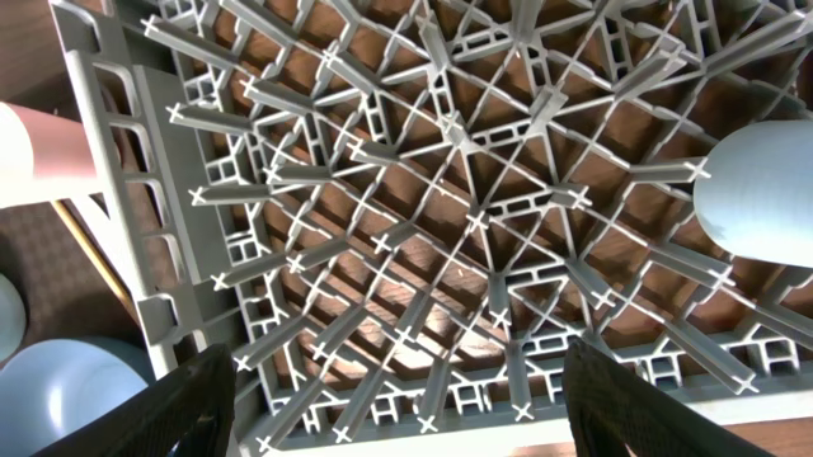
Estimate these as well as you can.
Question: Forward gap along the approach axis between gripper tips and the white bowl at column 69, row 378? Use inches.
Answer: About 8.5 inches

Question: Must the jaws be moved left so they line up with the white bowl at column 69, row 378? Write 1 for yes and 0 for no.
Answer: 1

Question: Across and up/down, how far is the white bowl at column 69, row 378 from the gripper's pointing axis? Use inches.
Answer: 12.4 inches left, 8.6 inches down

